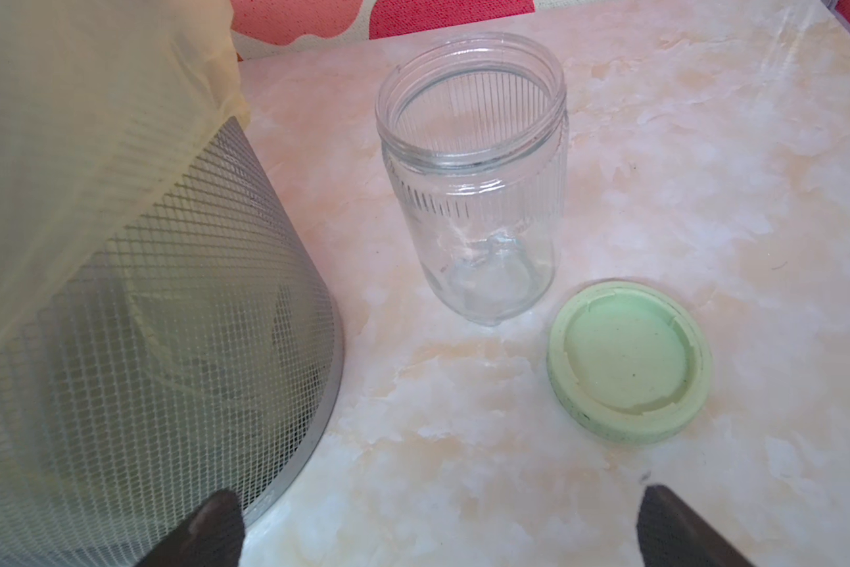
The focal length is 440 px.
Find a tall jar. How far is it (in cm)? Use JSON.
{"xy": [481, 182], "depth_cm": 17.1}
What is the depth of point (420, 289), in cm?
29.0
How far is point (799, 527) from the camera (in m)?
0.189
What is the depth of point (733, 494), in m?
0.200
